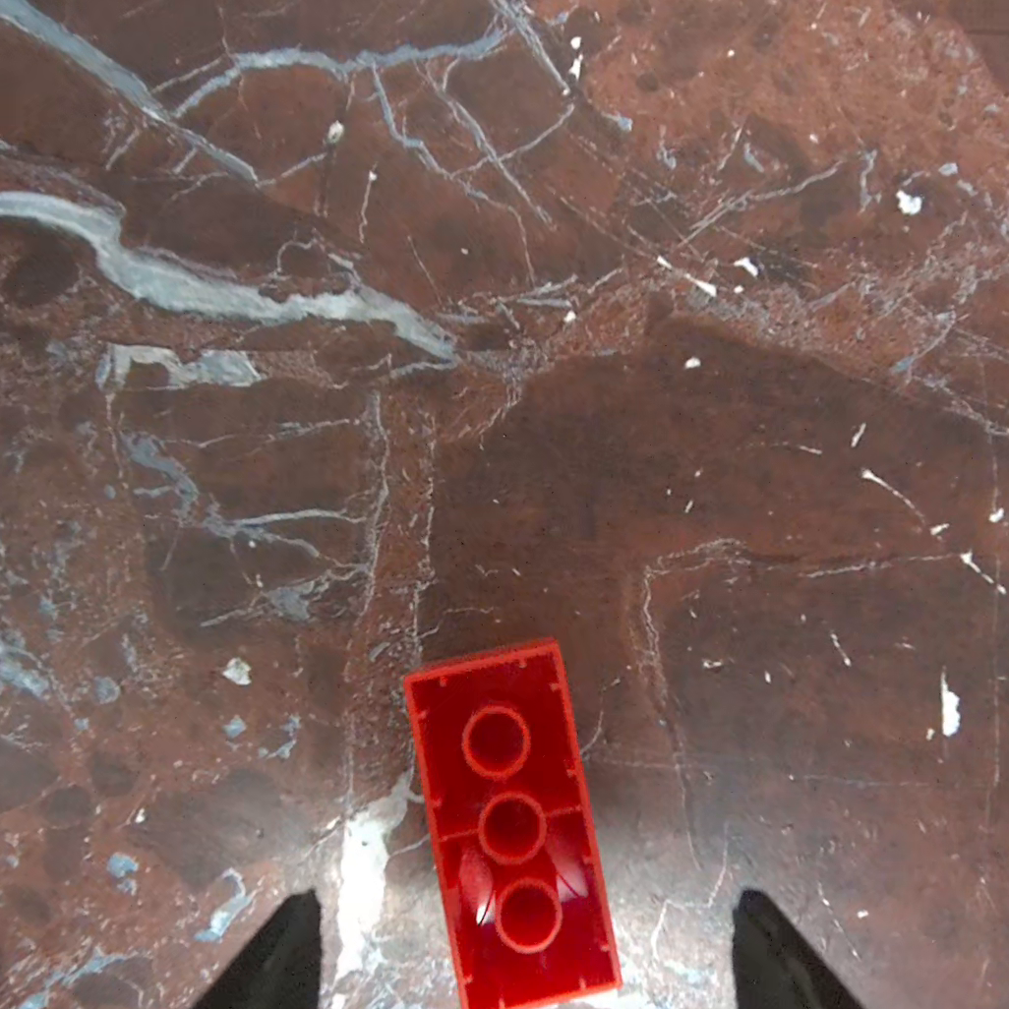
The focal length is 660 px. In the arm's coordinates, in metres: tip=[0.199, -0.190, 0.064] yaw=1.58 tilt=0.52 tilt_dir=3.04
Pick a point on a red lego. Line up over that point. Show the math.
Red lego: pixel (491, 708)
Going straight down, the gripper lands at: (512, 839)
Gap right in the image ≈ -0.005 m
Gap up in the image ≈ 0.023 m
Image right, in the arm's axes = (cos(yaw), sin(yaw)) = (cos(1.58), sin(1.58)) = (-0.009, 1.000)
Image up, in the arm's axes = (-sin(yaw), cos(yaw)) = (-1.000, -0.009)
Move = gap right × image right + gap up × image up = -0.005 × (-0.009, 1.000) + 0.023 × (-1.000, -0.009) = (-0.023, -0.005) m
Target = tip + move = (0.199, -0.190) + (-0.023, -0.005) = (0.176, -0.195) m
Distance to move = √((-0.023)² + (-0.005)²) = 0.024 m
Lined up before the move (within 0.02 m)? 0.024 ≥ 0.02, so no
